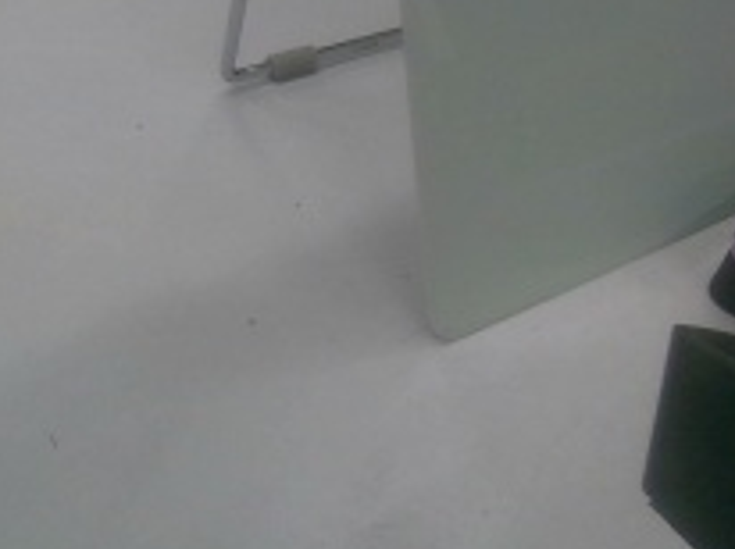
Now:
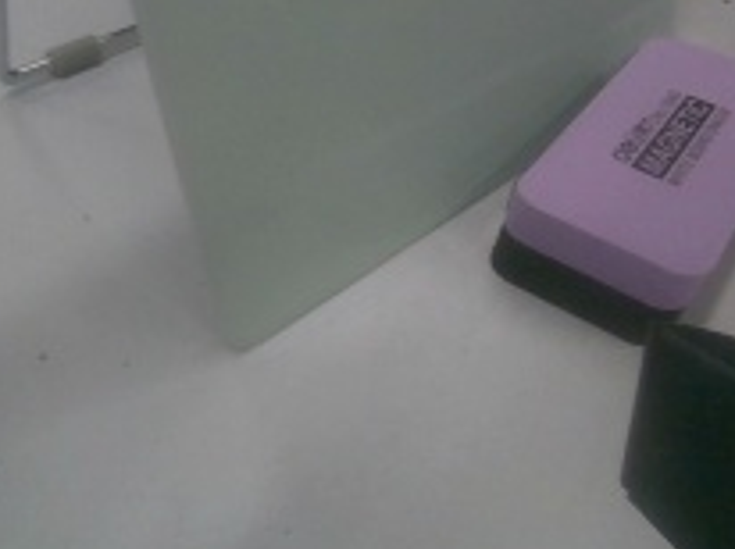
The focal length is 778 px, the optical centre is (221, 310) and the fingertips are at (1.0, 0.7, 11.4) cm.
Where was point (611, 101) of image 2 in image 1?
out of view
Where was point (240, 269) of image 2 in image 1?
[459, 258]
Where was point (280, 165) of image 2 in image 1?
[513, 162]
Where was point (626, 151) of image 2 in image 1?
out of view
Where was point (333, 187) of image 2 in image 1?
[561, 191]
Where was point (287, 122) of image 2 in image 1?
[526, 122]
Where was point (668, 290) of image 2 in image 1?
out of view
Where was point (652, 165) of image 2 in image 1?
out of view
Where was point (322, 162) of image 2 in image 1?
[554, 165]
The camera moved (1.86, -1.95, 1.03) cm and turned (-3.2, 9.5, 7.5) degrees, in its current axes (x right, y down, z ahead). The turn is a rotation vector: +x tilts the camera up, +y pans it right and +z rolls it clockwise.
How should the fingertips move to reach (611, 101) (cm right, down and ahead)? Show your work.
Same point in image 1: out of view, so can't triangulate
Estimated depth ≈ 22.6 cm
Right of the camera = (x - centre x) * depth / focal length = (611 - 221) * 22.6 / 778 = 11.3 cm
Down from the camera = (y - centre y) * depth / focal length = (101 - 310) * 22.6 / 778 = -6.1 cm
From the fingertips = (right, down, depth) - fingertips = (11.3, -6.1, 22.6) - (1.0, 0.7, 11.4) = (10.3, -6.8, 11.2) cm
Between the fingers? no
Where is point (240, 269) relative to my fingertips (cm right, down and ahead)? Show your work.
Same point in image 1: (459, 258)
Lens distortion: small
Corrected for the turn = (459, 258) rotated by (3.2, -9.5, -7.5) degrees = (314, 195)
Shift in x = 314 - 240 = 74 px
Pixels from centre = 314 - 221 = 93 px
Depth = (focal length * move right - pixels from centre * move ahead) / shift = (778 * 1.86 - 93 * 1.03) / 74 = (1447.08 - 95.79) / 74 = 1351.29 / 74 = 18.3 cm
Right of the camera = (x - centre x) * depth / focal length = (240 - 221) * 18.3 / 778 = 0.4 cm
Down from the camera = (y - centre y) * depth / focal length = (269 - 310) * 18.3 / 778 = -1.0 cm
From the fingertips = (right, down, depth) - fingertips = (0.4, -1.0, 18.3) - (1.0, 0.7, 11.4) = (-0.6, -1.7, 6.9) cm
Between the fingers? no
